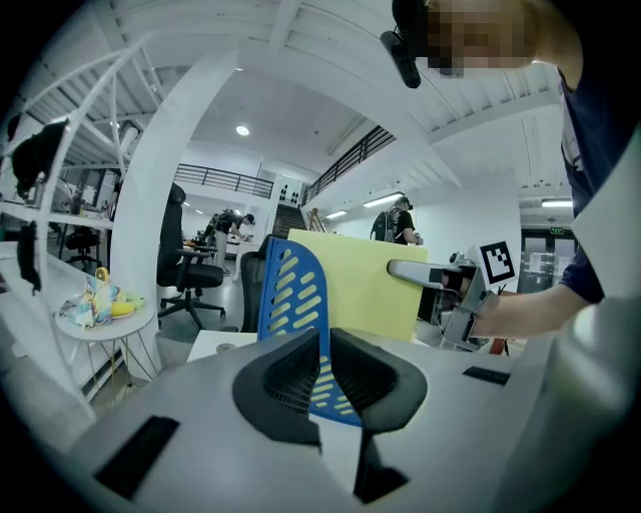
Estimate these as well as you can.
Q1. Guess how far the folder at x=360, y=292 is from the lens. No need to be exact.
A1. 0.2 m

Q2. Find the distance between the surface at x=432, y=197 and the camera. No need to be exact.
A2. 2.5 m

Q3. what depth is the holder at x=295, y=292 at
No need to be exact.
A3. 0.2 m

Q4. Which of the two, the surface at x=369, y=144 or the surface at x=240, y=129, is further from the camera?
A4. The surface at x=240, y=129

